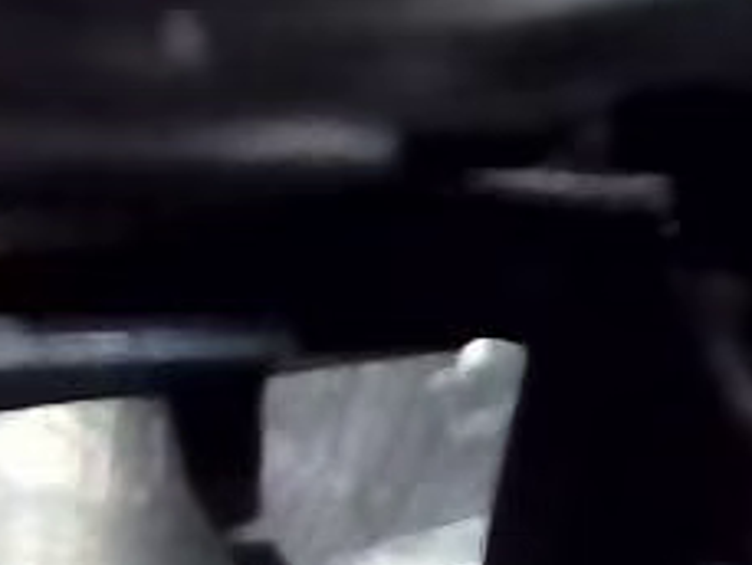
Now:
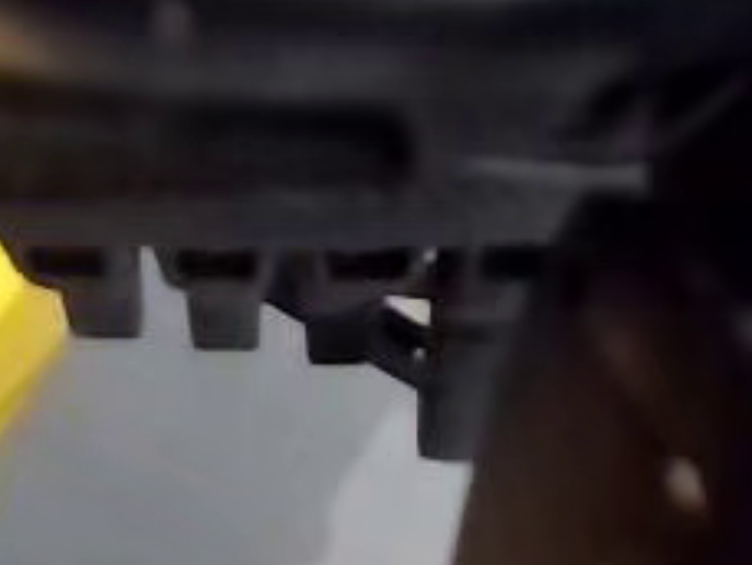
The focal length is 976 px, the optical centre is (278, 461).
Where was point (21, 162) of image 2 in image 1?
on the gripper
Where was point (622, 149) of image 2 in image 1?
on the gripper
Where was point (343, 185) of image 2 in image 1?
on the gripper
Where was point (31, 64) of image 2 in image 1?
on the gripper
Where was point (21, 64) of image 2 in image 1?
on the gripper
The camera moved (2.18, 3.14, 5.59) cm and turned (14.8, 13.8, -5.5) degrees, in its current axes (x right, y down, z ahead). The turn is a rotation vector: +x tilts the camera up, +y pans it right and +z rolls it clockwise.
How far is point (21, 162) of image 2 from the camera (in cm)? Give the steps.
In image 1: it moves with the camera, so can't triangulate
Depth: about 6.1 cm
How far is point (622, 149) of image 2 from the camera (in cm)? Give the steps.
In image 1: it moves with the camera, so can't triangulate
Depth: about 5.4 cm
